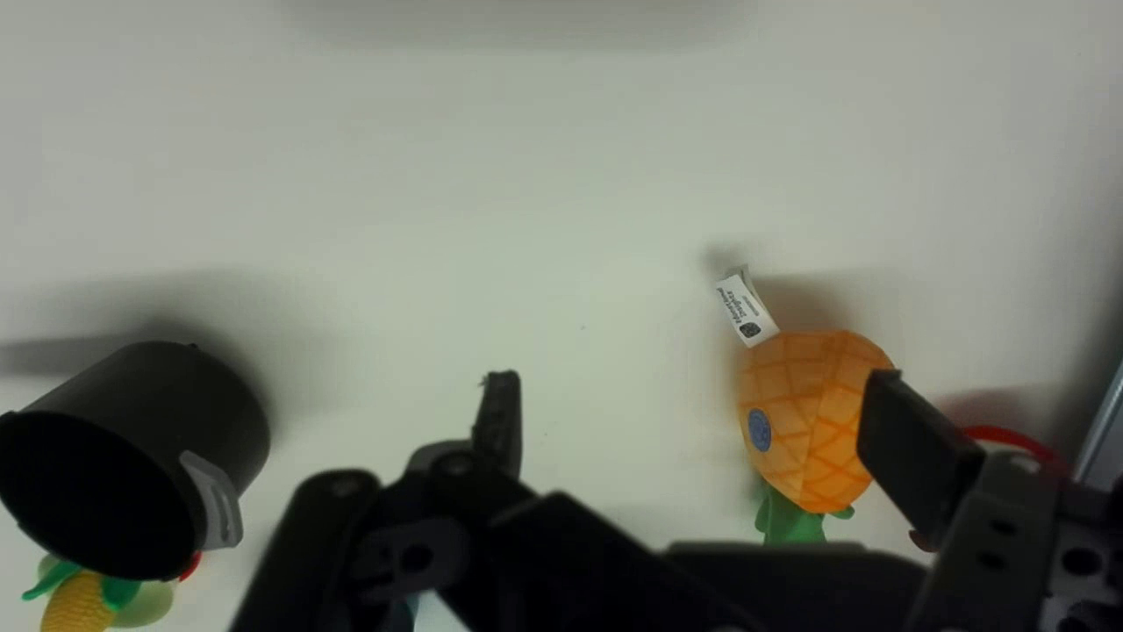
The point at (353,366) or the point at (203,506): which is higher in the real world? The point at (203,506).
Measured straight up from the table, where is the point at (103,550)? 0.081m.
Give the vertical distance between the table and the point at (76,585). 0.051m.
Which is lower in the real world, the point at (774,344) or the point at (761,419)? The point at (774,344).
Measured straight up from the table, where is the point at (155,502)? 0.066m.
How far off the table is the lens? 0.338m.
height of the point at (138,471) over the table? 0.057m.
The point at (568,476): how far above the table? 0.000m.
